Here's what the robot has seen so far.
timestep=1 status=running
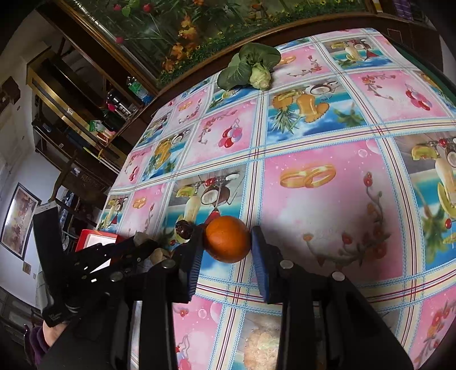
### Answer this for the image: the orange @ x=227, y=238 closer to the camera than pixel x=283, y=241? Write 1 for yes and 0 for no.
1

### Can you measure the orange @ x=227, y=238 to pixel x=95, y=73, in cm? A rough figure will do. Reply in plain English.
A string stretched from the orange @ x=227, y=238 to pixel x=95, y=73 would measure 238 cm.

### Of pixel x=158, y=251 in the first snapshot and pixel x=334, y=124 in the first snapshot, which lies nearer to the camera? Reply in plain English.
In the comparison between pixel x=158, y=251 in the first snapshot and pixel x=334, y=124 in the first snapshot, the closer to the camera is pixel x=334, y=124 in the first snapshot.

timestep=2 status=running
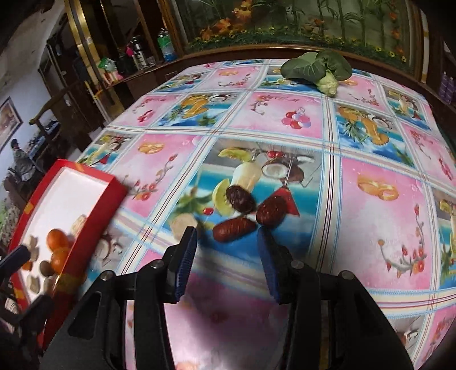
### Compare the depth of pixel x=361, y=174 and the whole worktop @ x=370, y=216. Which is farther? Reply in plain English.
Seen from the camera, of pixel x=361, y=174 and the whole worktop @ x=370, y=216 the further one is pixel x=361, y=174.

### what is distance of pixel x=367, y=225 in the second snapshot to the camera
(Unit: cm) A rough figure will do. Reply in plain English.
As far as I can tell, pixel x=367, y=225 in the second snapshot is 11 cm from the camera.

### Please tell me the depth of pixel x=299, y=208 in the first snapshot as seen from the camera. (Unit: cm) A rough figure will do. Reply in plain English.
The camera sees pixel x=299, y=208 in the first snapshot at a depth of 14 cm.

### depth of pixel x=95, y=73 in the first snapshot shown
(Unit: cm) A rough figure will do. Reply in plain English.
Seen from the camera, pixel x=95, y=73 in the first snapshot shown lies at a depth of 129 cm.

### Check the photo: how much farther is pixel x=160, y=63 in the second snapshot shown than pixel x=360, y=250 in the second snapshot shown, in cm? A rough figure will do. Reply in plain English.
The range offset of pixel x=160, y=63 in the second snapshot shown beyond pixel x=360, y=250 in the second snapshot shown is 103 cm.

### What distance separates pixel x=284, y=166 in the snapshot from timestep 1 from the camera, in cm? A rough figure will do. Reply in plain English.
The camera is separated from pixel x=284, y=166 in the snapshot from timestep 1 by 17 cm.

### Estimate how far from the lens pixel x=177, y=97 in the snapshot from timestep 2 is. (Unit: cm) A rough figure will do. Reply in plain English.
The scene depth at pixel x=177, y=97 in the snapshot from timestep 2 is 34 cm.

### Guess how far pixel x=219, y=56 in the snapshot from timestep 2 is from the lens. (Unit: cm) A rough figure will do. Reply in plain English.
Pixel x=219, y=56 in the snapshot from timestep 2 sits 97 cm from the camera.

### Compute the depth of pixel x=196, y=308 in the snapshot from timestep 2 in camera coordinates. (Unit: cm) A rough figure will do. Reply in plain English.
Pixel x=196, y=308 in the snapshot from timestep 2 is at a depth of 10 cm.

